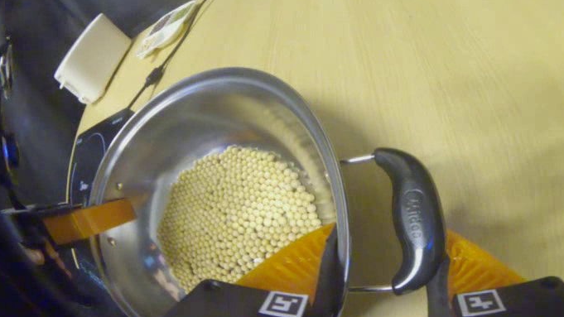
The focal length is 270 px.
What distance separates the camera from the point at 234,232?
222 millimetres

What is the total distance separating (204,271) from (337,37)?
0.314 meters

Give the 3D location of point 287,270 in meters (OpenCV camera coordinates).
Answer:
(-0.001, 0.053, 0.103)

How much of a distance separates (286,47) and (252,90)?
0.166 metres

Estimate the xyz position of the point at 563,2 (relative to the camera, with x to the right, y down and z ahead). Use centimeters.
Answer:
(33.1, -21.5, 12.5)

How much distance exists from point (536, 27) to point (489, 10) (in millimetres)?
63

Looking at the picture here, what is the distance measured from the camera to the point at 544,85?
135 millimetres

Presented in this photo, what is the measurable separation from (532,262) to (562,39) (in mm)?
261

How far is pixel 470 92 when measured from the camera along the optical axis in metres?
0.174

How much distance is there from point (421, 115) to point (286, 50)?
7.77 inches

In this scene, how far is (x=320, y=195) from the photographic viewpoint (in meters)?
0.187

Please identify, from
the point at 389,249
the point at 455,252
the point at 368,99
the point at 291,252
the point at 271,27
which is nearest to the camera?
the point at 455,252

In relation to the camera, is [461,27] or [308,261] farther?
[461,27]

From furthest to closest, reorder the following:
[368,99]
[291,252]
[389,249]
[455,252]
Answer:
[368,99]
[389,249]
[291,252]
[455,252]

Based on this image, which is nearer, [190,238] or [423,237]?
[423,237]

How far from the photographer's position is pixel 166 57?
0.486 metres

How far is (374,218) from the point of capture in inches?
7.10

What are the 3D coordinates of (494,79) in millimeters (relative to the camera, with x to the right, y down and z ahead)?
(180, -74, 164)

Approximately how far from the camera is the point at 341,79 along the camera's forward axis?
0.807ft

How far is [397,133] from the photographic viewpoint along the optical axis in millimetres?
197

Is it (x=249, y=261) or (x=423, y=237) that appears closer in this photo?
(x=423, y=237)

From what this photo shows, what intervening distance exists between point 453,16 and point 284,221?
0.973 ft

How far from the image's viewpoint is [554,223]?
108 mm
